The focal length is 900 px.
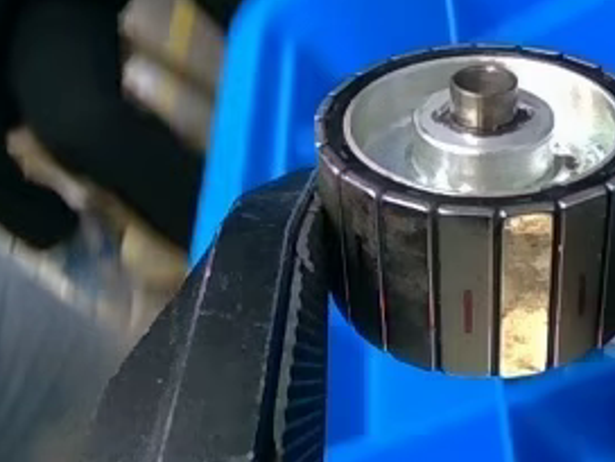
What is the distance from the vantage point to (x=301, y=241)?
0.084 meters

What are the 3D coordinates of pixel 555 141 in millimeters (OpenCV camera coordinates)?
(26, -9, 90)

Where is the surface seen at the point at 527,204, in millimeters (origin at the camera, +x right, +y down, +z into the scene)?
(20, -2, 80)

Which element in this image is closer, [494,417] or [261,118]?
[494,417]

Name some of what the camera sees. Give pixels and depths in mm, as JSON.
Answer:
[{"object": "roller", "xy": [482, 204], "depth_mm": 81}]

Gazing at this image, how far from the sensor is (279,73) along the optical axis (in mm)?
245

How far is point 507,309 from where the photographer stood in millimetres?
85

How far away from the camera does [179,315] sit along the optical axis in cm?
7.6

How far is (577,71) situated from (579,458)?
0.105 metres

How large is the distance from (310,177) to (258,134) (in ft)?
0.432

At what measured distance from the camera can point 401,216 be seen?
83mm

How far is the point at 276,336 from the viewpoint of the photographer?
0.072 metres

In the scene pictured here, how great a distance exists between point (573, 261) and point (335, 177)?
0.079 ft

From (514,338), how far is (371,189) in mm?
20

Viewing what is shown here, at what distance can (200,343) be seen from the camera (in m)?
0.072

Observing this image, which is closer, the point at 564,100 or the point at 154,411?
the point at 154,411

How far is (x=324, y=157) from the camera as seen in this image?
0.293 ft

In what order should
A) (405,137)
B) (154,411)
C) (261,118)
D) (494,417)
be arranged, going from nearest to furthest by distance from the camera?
(154,411) < (405,137) < (494,417) < (261,118)
